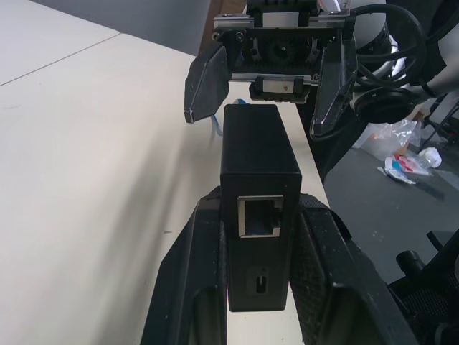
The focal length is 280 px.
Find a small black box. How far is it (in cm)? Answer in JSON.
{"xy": [260, 177], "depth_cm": 7.1}
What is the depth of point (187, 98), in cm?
11.9
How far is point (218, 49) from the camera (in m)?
0.147
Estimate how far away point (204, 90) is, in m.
0.131
